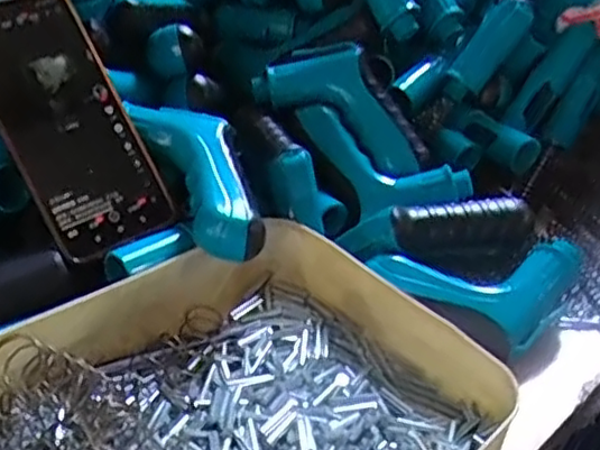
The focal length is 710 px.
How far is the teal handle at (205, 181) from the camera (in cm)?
44.9
